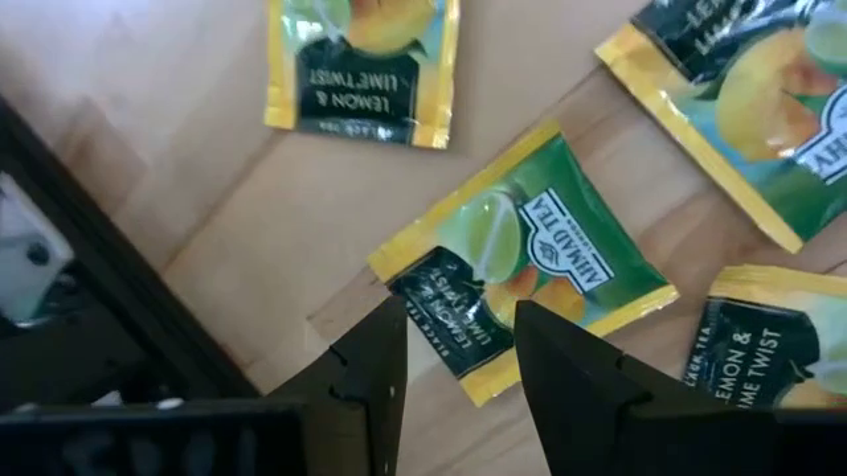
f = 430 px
Query: Tapping the yellow-green tea packet at (x=731, y=65) on its left edge sends it which way, toward the centre or away from the centre of the image?
Result: away from the centre
Query: For someone facing the lens head-on, which arm, left or right, could reach the green tea packet at (x=769, y=349) without crossing their body?
Result: left
